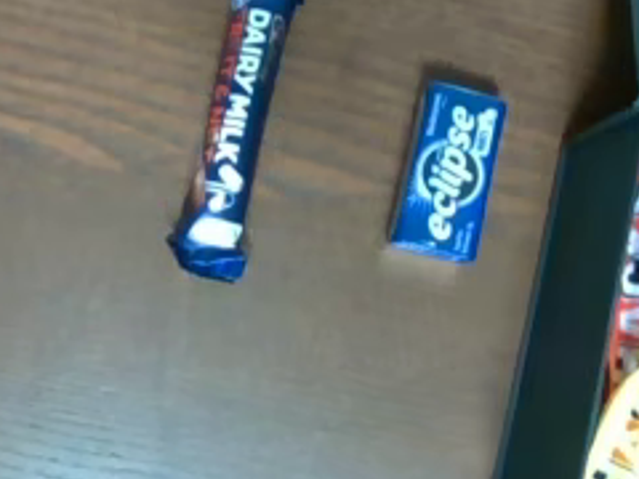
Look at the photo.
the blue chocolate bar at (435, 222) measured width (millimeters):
39
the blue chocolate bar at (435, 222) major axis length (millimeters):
77
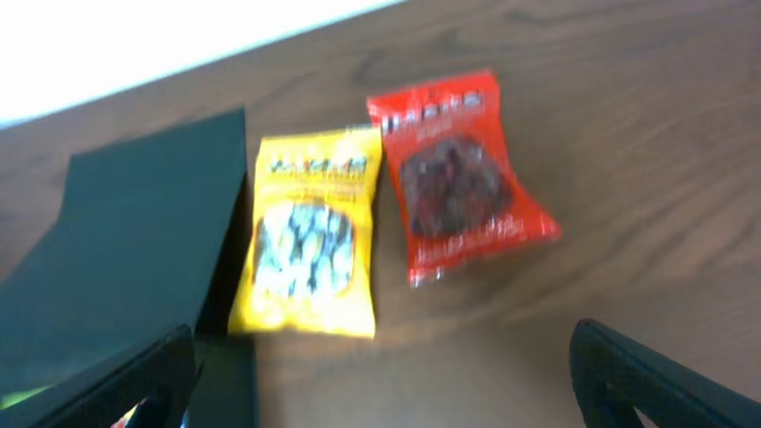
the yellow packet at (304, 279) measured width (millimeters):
94
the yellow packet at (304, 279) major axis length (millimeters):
169
